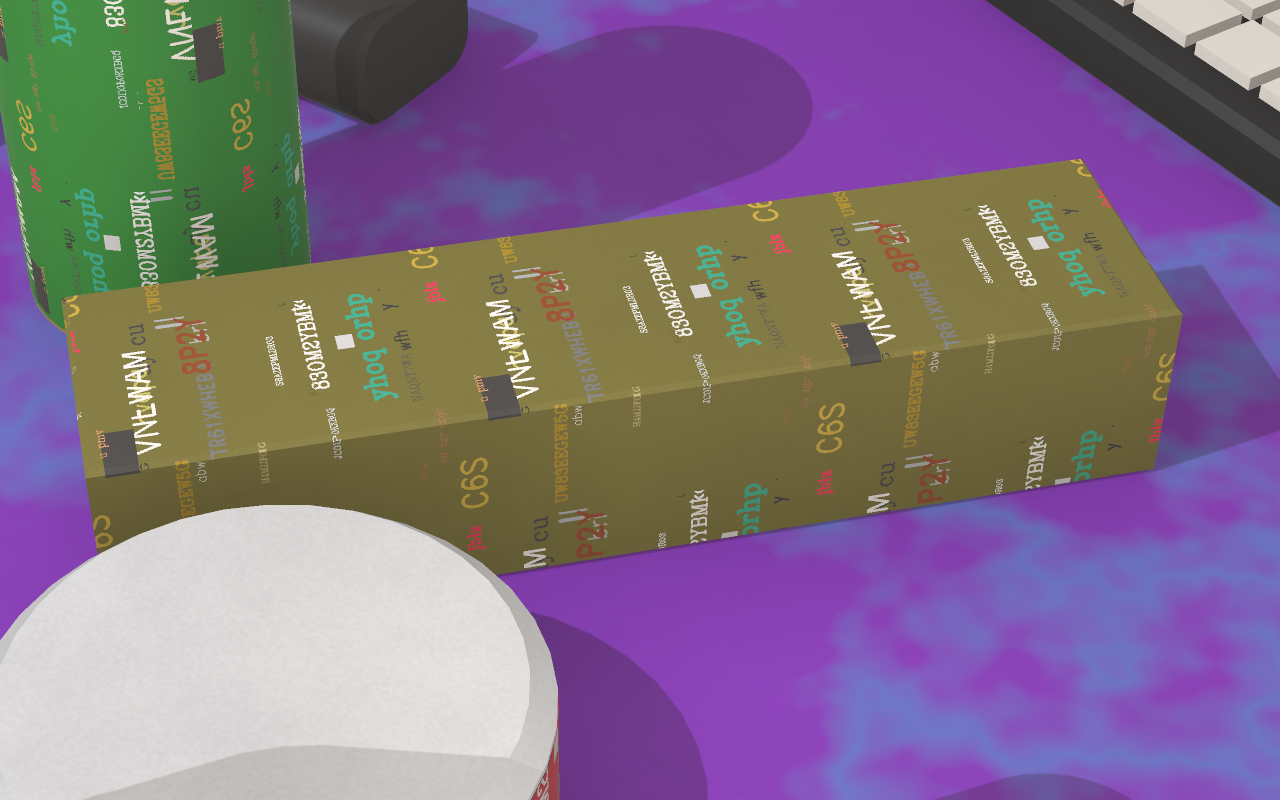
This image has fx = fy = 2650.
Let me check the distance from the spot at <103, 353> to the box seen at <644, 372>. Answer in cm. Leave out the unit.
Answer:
8.9
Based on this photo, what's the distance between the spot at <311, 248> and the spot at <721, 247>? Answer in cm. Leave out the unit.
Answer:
9.8
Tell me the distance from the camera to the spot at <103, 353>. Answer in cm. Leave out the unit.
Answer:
43.6
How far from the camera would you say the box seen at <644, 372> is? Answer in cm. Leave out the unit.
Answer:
43.4
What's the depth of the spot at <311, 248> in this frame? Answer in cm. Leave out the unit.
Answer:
51.9
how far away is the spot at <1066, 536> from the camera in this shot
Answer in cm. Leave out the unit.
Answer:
46.0
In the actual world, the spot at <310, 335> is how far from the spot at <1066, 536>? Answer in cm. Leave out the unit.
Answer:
13.4
